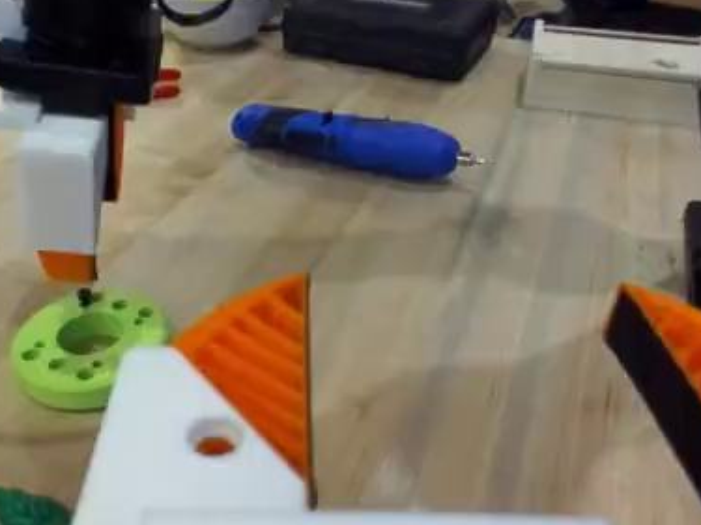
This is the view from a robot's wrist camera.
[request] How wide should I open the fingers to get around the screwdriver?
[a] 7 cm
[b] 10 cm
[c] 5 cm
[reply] [c]
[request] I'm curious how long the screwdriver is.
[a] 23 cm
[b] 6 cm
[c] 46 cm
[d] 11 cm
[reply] [a]
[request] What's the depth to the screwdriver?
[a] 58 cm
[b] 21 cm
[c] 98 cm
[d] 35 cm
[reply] [a]
